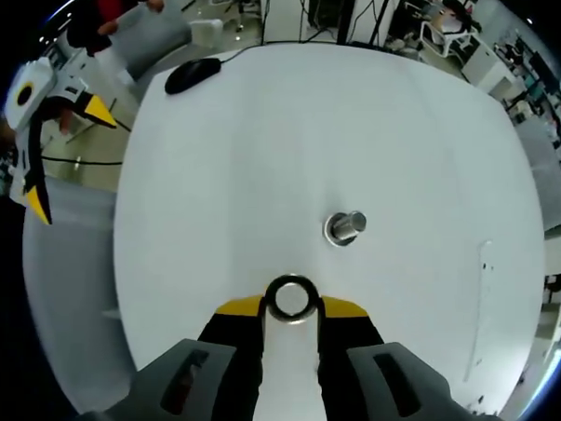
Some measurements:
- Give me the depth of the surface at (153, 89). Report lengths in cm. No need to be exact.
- About 28 cm
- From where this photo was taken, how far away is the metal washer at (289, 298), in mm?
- About 194 mm
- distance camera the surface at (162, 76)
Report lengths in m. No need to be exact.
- About 0.29 m
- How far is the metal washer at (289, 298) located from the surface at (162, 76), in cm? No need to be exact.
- About 47 cm
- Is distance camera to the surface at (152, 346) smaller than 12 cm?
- Nope
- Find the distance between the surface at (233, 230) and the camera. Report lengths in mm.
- About 213 mm
